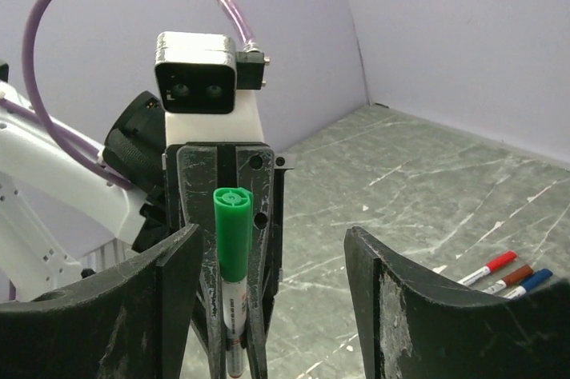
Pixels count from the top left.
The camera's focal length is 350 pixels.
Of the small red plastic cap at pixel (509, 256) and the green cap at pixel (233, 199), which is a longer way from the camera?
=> The small red plastic cap
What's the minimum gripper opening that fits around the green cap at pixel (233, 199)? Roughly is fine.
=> Approximately 12 mm
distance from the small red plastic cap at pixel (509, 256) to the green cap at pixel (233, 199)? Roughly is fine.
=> Approximately 465 mm
